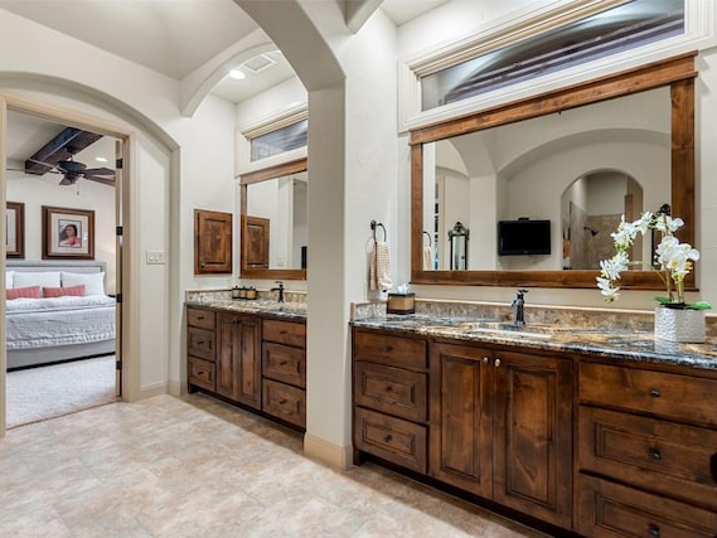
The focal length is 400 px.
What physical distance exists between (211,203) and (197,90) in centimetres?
104

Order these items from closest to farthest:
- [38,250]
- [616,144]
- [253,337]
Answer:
[616,144], [253,337], [38,250]

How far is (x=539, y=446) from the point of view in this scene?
1.73 m

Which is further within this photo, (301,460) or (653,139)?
(301,460)

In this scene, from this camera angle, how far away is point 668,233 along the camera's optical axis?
68.7 inches

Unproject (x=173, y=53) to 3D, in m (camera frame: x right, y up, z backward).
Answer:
(-1.53, 1.78, -3.23)

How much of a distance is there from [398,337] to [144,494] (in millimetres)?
1577

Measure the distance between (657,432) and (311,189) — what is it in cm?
209

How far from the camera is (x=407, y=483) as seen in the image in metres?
2.20

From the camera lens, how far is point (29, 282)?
6.20 m

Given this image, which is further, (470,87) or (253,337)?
(253,337)

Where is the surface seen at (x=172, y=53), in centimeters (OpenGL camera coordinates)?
(-154, 177, -323)

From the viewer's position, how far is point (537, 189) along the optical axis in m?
2.38

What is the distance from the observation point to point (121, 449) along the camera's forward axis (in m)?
2.57

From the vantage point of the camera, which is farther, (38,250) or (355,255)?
(38,250)

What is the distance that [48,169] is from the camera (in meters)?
6.03

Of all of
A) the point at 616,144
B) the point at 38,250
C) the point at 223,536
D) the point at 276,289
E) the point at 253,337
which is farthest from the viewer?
the point at 38,250

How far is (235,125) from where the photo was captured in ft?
13.7

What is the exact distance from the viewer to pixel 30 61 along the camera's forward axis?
2762mm

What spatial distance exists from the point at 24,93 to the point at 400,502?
3.74 m

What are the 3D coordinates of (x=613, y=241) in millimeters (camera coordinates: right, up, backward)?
(1355, 148, -2141)

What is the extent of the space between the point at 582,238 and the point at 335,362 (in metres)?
1.57

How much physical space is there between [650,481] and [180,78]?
14.1 feet
